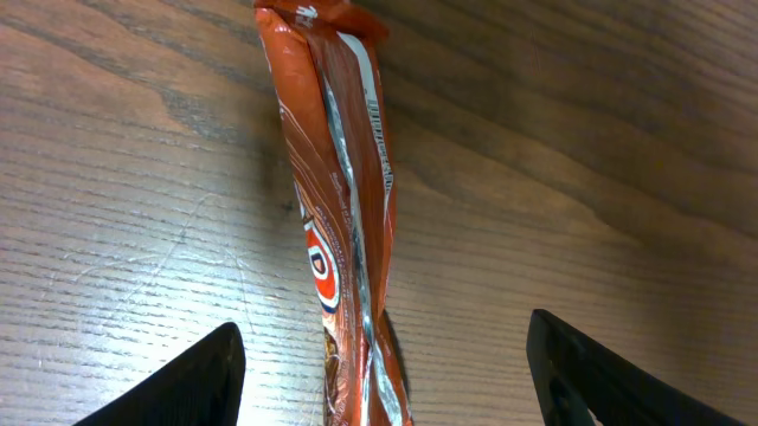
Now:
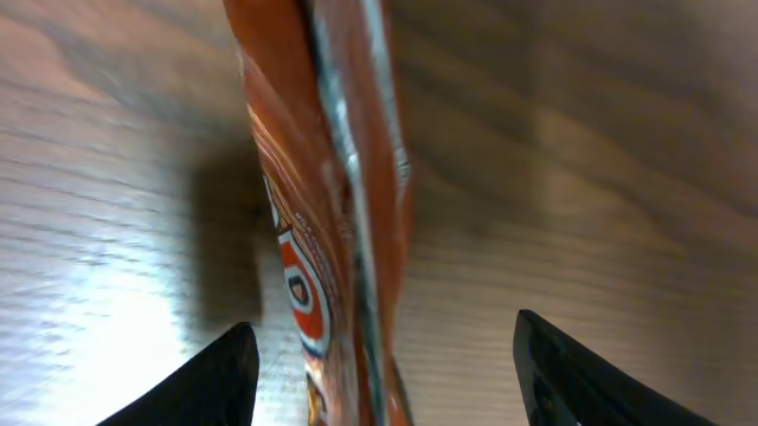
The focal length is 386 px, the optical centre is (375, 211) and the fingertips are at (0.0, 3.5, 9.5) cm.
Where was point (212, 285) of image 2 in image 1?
[257, 259]
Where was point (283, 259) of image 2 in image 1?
[307, 241]
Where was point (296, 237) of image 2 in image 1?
[316, 224]
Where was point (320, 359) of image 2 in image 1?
[333, 313]
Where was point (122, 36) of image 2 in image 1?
[204, 90]
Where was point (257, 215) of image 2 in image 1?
[289, 210]
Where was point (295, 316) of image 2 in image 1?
[316, 282]
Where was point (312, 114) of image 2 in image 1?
[325, 143]
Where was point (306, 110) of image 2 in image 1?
[321, 141]
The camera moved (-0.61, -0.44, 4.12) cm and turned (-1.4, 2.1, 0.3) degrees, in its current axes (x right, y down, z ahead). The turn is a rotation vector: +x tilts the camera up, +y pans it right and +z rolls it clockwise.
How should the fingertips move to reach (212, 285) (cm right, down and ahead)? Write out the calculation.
Same point in image 1: (257, 259)
Lens distortion: small
Corrected for the turn = (257, 259) rotated by (1.4, -2.1, -0.3) degrees = (242, 251)
Parallax in y = 251 - 285 = -34 px
Pixels from centre = 251 - 211 = 40 px
Depth = (focal length · move down - pixels from centre · move ahead) / parallax = (386 · (-0.44) - 40 · 4.12) / (-34) = (-169.84 - 164.8) / (-34) = -334.64 / (-34) = 9.8 cm
Right of the camera = (x - centre x) · depth / focal length = (212 - 375) · 9.8 / 386 = -4.1 cm
Down from the camera = (y - centre y) · depth / focal length = (285 - 211) · 9.8 / 386 = 1.9 cm
Offset = (right, down, depth) - fingertips = (-4.1, 1.9, 9.8) - (0.0, 3.5, 9.5) = (-4.1, -1.6, 0.3) cm
Would closing now pinch that exact spot? maybe
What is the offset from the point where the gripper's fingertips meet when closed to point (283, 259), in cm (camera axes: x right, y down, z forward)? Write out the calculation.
Same point in image 1: (307, 241)
Lens distortion: small
Corrected for the turn = (307, 241) rotated by (1.4, -2.1, -0.3) degrees = (293, 232)
Parallax in y = 232 - 259 = -27 px
Pixels from centre = 232 - 211 = 21 px
Depth = (focal length · move down - pixels from centre · move ahead) / parallax = (386 · (-0.44) - 21 · 4.12) / (-27) = (-169.84 - 86.52) / (-27) = -256.36 / (-27) = 9.5 cm
Right of the camera = (x - centre x) · depth / focal length = (283 - 375) · 9.5 / 386 = -2.3 cm
Down from the camera = (y - centre y) · depth / focal length = (259 - 211) · 9.5 / 386 = 1.2 cm
Offset = (right, down, depth) - fingertips = (-2.3, 1.2, 9.5) - (0.0, 3.5, 9.5) = (-2.3, -2.3, 0.0) cm
Would closing now pinch that exact spot? no
